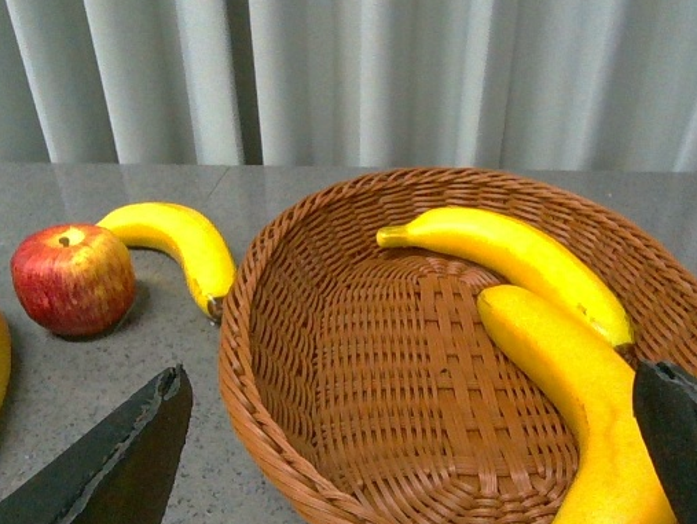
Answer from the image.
which farther the spot at (549, 118) or the apple at (73, 278) = The spot at (549, 118)
measured depth of the spot at (352, 201) = 16 inches
distance from camera to the spot at (661, 165) = 25 inches
lens-to-spot at (153, 52) distance = 24 inches
